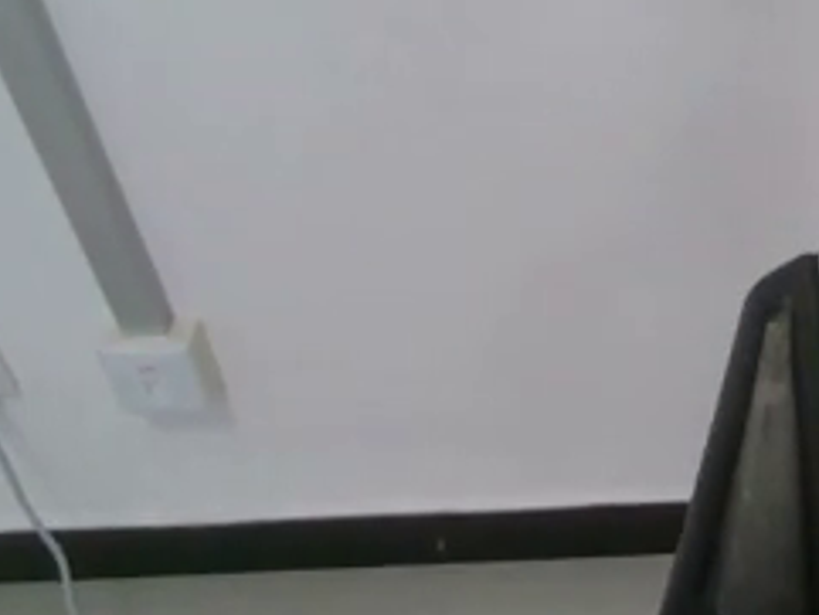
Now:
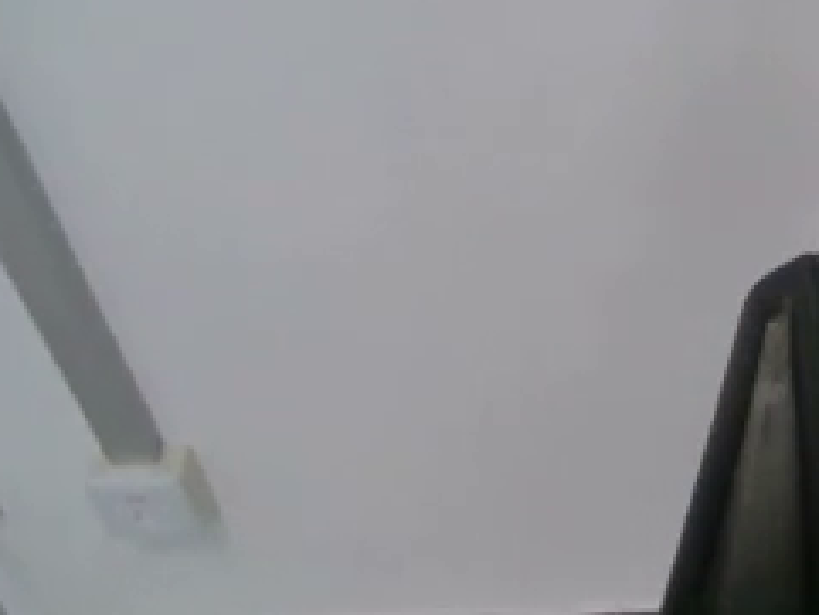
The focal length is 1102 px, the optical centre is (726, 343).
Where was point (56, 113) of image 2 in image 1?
out of view
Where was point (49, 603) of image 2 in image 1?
[66, 482]
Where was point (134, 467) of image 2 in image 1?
[145, 337]
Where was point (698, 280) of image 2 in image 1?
[690, 150]
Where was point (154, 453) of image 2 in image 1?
[165, 324]
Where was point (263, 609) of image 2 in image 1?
[270, 495]
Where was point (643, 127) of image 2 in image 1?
out of view
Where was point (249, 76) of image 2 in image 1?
out of view
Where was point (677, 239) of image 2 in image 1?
[671, 107]
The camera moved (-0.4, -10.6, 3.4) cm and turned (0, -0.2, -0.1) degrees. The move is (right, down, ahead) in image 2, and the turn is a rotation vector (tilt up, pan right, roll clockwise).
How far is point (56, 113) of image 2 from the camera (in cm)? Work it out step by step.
In image 1: out of view, so can't triangulate
Depth by eye ≈ 71.3 cm
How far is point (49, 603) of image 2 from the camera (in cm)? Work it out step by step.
In image 1: (66, 482)
Lens distortion: small
With the camera's turn undone = (66, 482) rotated by (0, 0.2, 0.1) degrees = (71, 481)
Parallax in y = 481 - 603 = -122 px
Pixels from centre = 481 - 343 = 138 px
Depth = (focal length · move down - pixels from centre · move ahead) / parallax = (1102 · (-10.6) - 138 · 3.4) / (-122) = (-11681.2 - 469.2) / (-122) = -12150.4 / (-122) = 99.6 cm
